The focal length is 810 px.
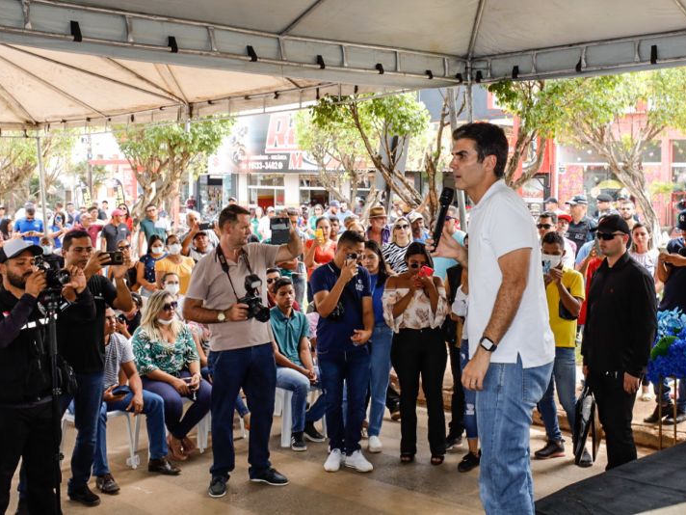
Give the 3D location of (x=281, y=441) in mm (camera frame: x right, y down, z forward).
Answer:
(-532, 1594, 7016)

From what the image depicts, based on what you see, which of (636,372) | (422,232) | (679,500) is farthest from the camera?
(422,232)

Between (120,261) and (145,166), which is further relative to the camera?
(145,166)

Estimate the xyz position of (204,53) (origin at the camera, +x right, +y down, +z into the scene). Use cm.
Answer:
(-103, -152, 602)

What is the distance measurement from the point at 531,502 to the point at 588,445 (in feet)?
12.4

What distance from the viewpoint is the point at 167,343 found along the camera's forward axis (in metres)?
6.88

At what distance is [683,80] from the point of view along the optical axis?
21.1 meters

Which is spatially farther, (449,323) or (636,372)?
(449,323)

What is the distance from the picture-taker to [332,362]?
20.9ft

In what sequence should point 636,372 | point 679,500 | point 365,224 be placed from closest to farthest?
point 679,500
point 636,372
point 365,224

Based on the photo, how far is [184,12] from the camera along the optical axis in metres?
5.79

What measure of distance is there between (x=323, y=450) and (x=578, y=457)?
2.20m

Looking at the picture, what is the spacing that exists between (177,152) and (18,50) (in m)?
17.6

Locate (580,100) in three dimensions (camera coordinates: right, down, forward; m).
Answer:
(4.07, -2.68, 13.89)

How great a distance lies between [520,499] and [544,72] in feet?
15.1

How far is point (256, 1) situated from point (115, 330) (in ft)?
9.27

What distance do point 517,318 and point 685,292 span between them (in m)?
4.53

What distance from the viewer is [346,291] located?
6418mm

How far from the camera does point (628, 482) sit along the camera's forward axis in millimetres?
4382

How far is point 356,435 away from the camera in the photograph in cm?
630

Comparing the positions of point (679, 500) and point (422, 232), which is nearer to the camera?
point (679, 500)

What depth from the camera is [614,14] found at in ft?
20.0

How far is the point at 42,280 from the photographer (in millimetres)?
4282
